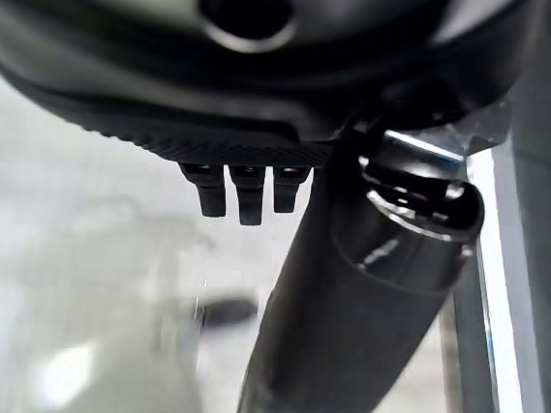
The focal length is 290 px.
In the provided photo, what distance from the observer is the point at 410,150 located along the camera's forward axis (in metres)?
0.066

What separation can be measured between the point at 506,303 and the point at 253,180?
2.227ft

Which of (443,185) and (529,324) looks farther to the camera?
(529,324)

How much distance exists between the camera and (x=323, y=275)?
0.072 metres

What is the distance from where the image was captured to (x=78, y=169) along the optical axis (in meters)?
0.564

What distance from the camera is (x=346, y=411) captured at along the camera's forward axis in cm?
8.1

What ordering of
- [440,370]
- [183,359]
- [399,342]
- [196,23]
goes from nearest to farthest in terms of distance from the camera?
[196,23]
[399,342]
[183,359]
[440,370]

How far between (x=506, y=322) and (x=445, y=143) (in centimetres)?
69.8

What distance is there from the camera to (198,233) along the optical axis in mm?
591

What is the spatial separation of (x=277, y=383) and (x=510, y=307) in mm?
693

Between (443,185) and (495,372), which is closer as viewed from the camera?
(443,185)

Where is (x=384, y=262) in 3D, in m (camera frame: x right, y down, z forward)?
(0.024, 0.012, 0.064)

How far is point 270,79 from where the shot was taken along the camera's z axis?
0.180 ft

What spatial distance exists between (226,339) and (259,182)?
0.495 metres

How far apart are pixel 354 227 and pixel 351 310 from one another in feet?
0.069

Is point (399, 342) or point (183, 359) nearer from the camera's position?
point (399, 342)

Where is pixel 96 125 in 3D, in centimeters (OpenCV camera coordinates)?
(-4.0, -1.8, 6.8)

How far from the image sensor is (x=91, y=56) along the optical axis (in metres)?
0.051

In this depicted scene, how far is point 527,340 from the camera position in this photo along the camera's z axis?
0.563 meters

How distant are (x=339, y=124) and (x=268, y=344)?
7.1cm

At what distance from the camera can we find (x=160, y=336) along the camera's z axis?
527 mm

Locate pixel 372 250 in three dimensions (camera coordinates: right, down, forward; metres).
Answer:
(0.022, 0.010, 0.064)

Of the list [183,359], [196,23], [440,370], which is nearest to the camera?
[196,23]
